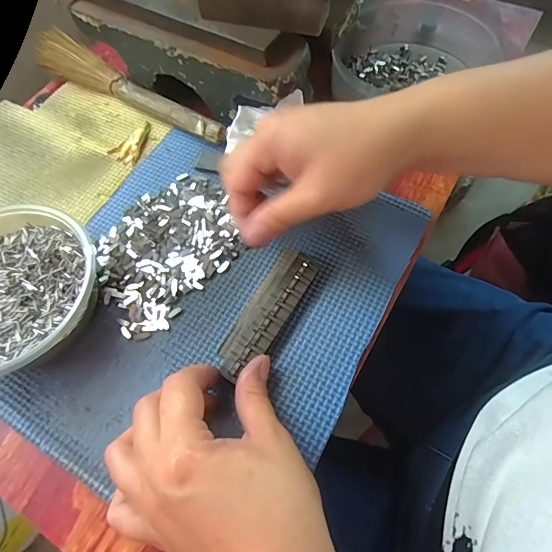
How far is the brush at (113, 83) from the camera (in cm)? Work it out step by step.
Opposite edges: (39, 37), (221, 143)
Real span parallel to the image plane ≈ 19.3 cm
Span in the image = √((221 − 39)² + (143 − 37)²) = 211 px
Focal length ≈ 400 px
Depth = focal length × real span ÷ span in the image = 400 × 19.3 ÷ 211 = 36.6 cm
